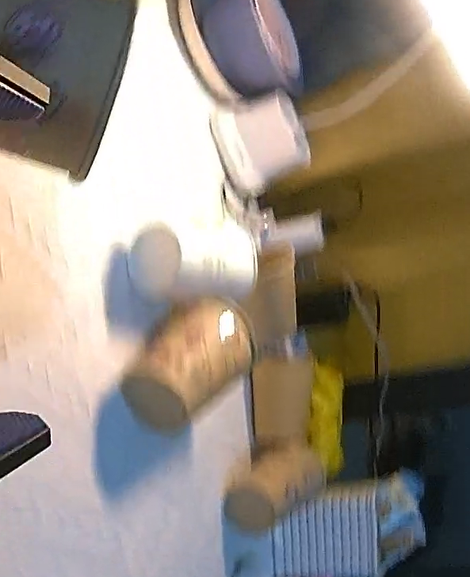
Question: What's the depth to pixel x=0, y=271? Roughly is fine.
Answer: Approximately 24 cm.

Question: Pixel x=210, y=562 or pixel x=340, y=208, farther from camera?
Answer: Pixel x=340, y=208.

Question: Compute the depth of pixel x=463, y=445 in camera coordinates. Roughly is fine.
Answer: Approximately 56 cm.

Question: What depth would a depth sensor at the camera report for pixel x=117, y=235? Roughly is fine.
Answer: Approximately 34 cm.

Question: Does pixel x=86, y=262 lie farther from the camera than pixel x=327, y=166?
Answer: No.

